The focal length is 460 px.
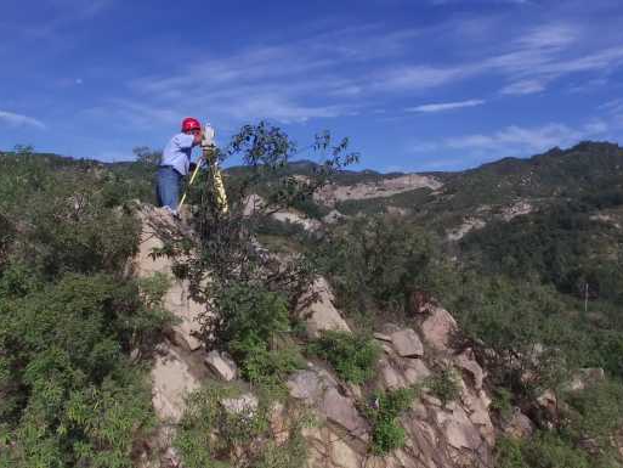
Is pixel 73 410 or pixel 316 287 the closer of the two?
pixel 73 410

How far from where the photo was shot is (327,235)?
6.23 m

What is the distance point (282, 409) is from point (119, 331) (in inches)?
68.0

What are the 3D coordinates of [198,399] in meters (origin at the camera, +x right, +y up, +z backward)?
(-1.01, -1.48, -4.08)

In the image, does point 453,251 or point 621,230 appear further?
point 621,230

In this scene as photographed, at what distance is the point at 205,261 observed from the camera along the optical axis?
5139 mm

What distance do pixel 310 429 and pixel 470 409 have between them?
3375 mm

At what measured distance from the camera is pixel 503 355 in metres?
7.95

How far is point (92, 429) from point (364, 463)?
107 inches

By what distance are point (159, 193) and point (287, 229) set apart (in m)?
1.84

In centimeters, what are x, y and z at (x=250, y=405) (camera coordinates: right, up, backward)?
(-56, -157, -420)

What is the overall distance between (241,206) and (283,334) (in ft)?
5.38

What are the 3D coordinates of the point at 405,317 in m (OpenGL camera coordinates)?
(1.56, -1.41, -7.76)

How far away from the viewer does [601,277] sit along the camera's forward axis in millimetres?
59313

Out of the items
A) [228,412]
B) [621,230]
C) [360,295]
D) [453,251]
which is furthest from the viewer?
[621,230]

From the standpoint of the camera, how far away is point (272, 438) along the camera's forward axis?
421 centimetres

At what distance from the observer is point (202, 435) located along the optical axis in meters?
3.83

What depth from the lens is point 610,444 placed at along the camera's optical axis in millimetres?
7495

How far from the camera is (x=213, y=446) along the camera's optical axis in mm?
3927

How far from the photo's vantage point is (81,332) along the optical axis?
3680mm

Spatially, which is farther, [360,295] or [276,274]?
[360,295]

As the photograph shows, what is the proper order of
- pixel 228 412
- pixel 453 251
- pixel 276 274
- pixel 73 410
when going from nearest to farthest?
pixel 73 410 → pixel 228 412 → pixel 276 274 → pixel 453 251

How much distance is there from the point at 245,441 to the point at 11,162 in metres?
5.10
